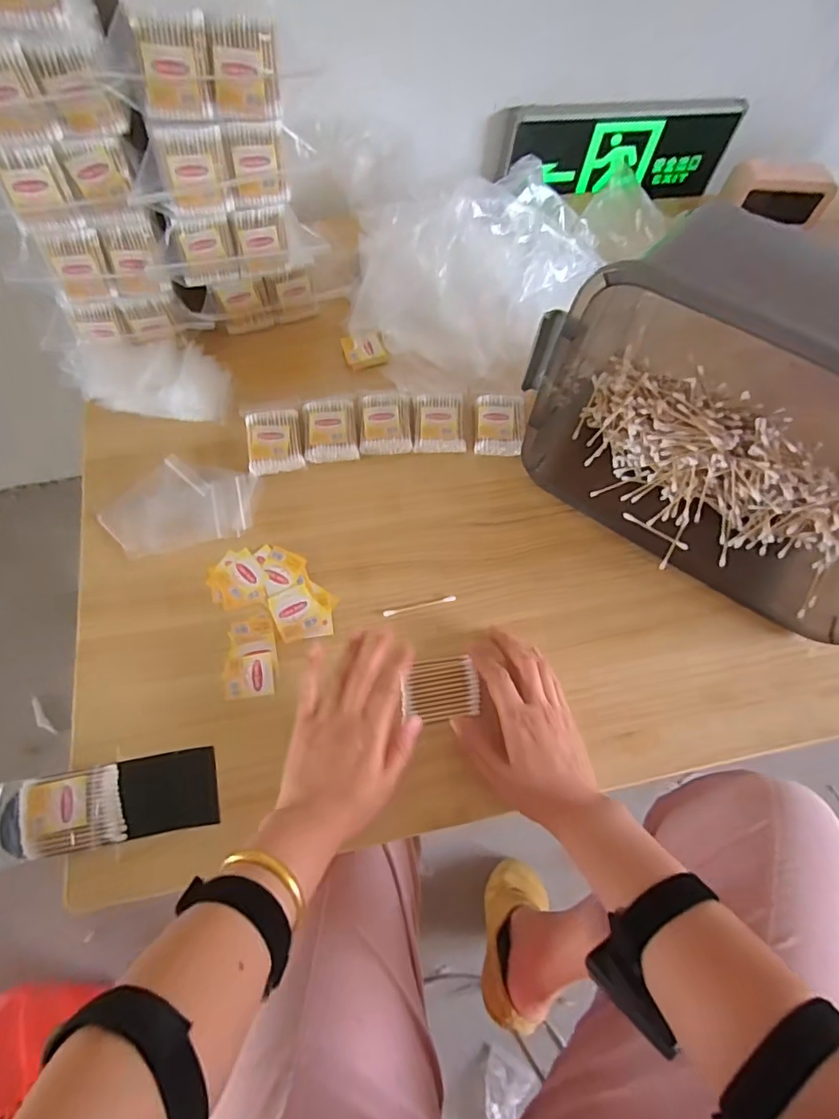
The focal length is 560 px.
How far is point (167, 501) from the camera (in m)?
0.578
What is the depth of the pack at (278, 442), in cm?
60.9
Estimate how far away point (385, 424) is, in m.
0.617
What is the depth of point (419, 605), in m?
0.547
